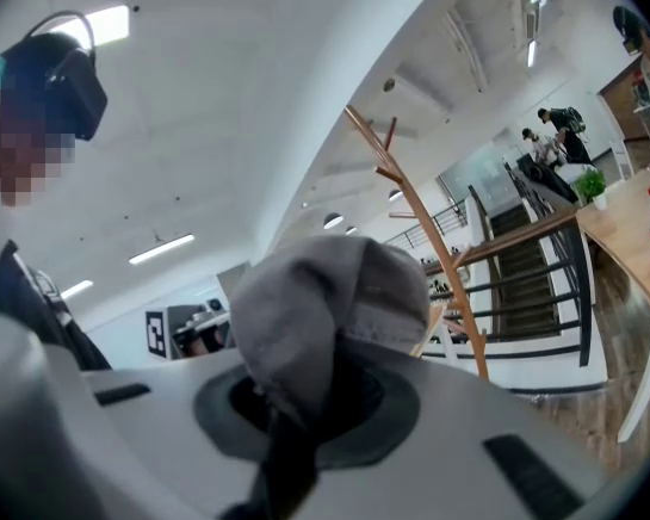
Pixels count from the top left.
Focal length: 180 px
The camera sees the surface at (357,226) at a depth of 27.1 ft.
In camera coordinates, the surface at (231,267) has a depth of 13.3 ft.
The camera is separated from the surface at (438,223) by 19.8 ft.
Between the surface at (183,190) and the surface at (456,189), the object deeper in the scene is the surface at (456,189).
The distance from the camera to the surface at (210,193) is 9.8 ft.
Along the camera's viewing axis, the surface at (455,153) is 15.0 ft out.
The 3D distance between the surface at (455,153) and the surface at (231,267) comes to 24.3 ft.
